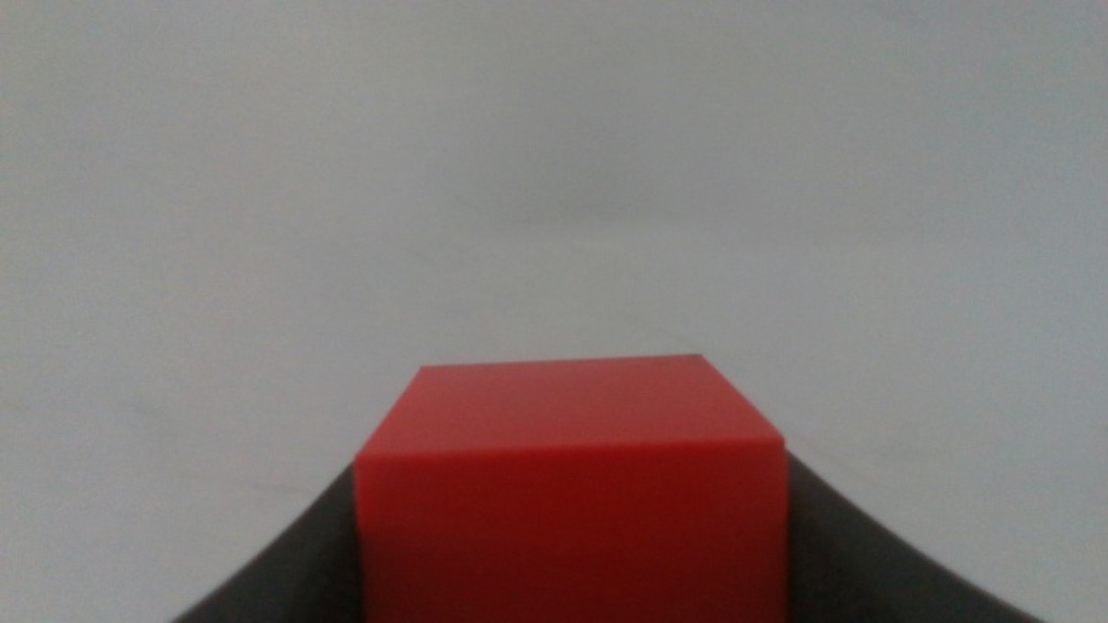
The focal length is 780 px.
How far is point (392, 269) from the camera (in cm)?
22.2
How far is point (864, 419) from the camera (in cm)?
23.6
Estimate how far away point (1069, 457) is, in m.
0.243
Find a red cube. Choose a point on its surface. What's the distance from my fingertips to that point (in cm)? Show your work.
Where the fingertips would meet: pixel (587, 503), depth ≈ 11.9 cm
Red cube: pixel (572, 490), depth ≈ 9.4 cm
Forward = object depth - fingertip depth = 9.4 - 11.9 = -2.5 cm
Right of the fingertips ≈ -0.3 cm
Down from the fingertips ≈ -0.8 cm
Distance = sqrt(forward^2 + right^2 + down^2) = sqrt((-2.5)^2 + (-0.3)^2 + (-0.8)^2) = 2.6 cm
